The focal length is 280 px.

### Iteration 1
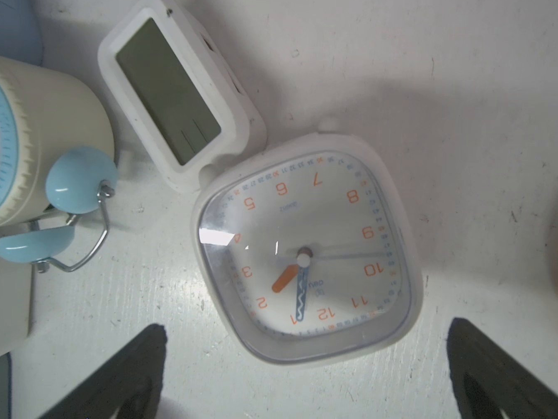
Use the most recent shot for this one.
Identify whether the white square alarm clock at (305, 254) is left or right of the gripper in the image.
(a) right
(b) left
a

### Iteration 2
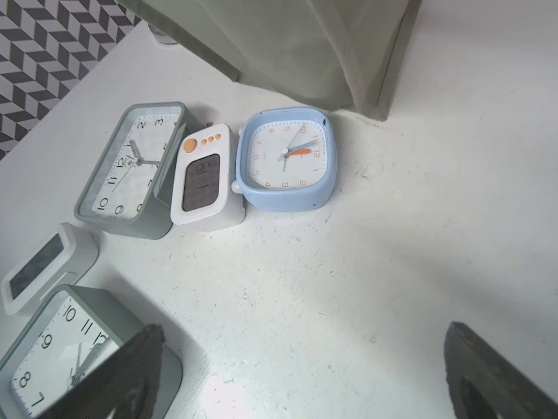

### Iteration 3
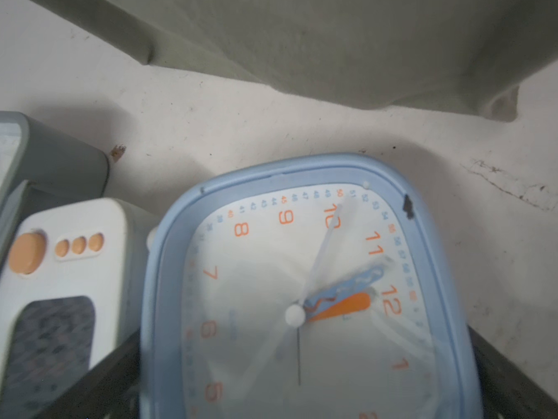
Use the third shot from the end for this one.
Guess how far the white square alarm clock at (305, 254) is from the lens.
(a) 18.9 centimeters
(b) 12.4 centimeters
b

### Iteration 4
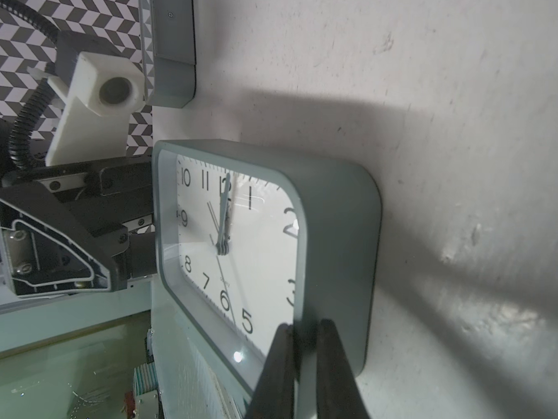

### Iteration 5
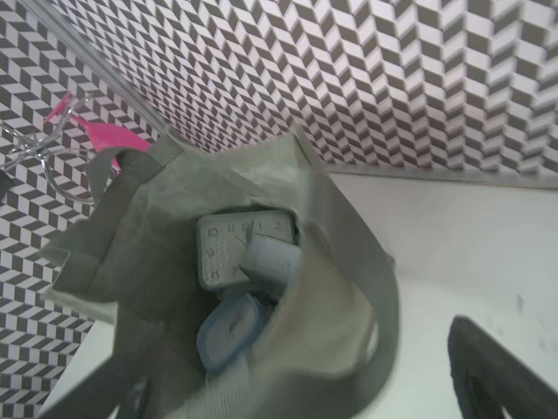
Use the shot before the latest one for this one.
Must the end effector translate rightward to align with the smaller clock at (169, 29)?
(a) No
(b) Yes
a
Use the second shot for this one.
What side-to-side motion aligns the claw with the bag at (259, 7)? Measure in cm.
1.4 centimeters to the left
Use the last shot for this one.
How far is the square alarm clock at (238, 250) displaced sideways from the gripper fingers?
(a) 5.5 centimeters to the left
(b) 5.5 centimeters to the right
a
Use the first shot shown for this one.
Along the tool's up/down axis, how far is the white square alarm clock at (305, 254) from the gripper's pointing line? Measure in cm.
0.4 centimeters up
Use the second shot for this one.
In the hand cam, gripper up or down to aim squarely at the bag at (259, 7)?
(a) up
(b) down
a
